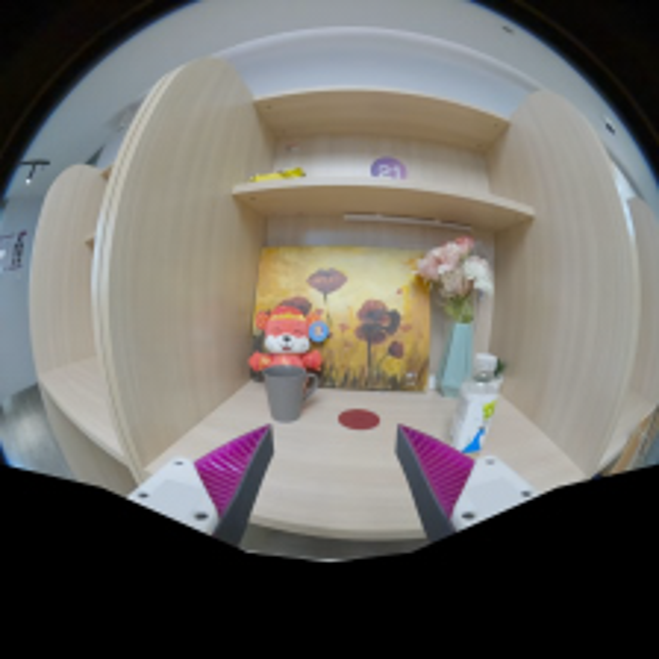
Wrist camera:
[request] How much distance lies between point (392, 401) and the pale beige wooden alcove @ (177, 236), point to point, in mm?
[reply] 601
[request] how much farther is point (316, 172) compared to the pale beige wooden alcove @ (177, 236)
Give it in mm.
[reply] 358
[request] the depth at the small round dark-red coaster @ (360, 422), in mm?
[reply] 514
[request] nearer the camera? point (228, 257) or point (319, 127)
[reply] point (228, 257)
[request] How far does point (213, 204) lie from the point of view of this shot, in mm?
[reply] 454
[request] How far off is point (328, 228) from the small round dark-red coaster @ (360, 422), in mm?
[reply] 559
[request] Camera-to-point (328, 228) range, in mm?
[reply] 747
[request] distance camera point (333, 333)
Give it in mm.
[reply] 699
